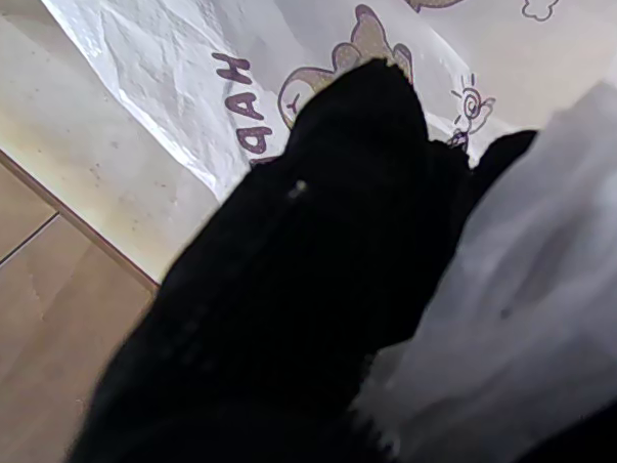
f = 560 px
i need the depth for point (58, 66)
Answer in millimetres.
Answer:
633mm
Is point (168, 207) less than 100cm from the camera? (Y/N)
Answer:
Y
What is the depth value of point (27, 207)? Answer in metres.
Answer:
0.572m
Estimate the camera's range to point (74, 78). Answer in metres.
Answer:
0.625m
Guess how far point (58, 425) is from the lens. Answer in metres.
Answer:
0.498m
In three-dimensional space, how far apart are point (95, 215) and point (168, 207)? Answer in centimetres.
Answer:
6.5cm
